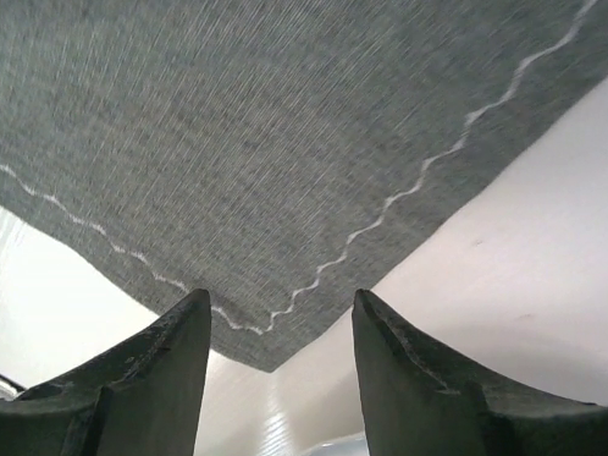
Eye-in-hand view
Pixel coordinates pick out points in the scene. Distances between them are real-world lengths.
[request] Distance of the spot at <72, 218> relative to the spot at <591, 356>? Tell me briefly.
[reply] My estimate is 25.0 cm.
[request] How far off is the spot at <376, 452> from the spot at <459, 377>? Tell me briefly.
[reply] Roughly 4.0 cm.
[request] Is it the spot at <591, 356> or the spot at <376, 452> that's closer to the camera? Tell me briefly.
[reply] That's the spot at <376, 452>.
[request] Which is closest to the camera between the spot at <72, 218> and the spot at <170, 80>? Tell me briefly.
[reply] Looks like the spot at <170, 80>.
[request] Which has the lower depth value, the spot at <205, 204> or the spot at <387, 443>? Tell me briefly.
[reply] That would be the spot at <387, 443>.
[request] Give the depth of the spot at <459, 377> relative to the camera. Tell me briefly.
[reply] Its depth is about 8.2 cm.
